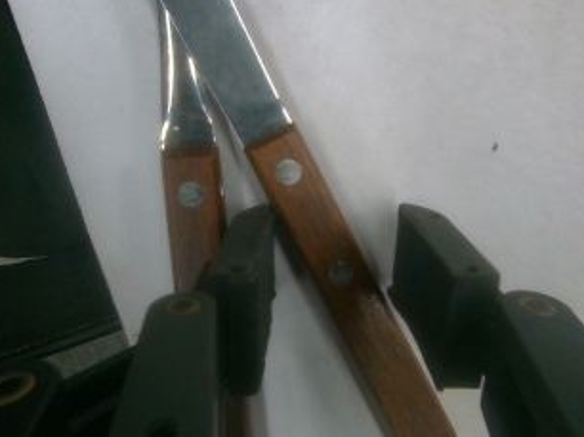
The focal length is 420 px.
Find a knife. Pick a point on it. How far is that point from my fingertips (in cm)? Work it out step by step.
Where the fingertips would meet: at (331, 232), depth ≈ 11.2 cm
Knife: at (197, 0), depth ≈ 9.6 cm
Forward = object depth - fingertip depth = 9.6 - 11.2 = -1.6 cm
Right of the fingertips ≈ -3.2 cm
Down from the fingertips ≈ -5.5 cm
Straight-line distance = √(forward² + right² + down²) = √((-1.6)² + (-3.2)² + (-5.5)²) = 6.6 cm
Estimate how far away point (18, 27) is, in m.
0.097
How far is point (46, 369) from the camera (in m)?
0.058
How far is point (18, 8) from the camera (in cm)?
9.6
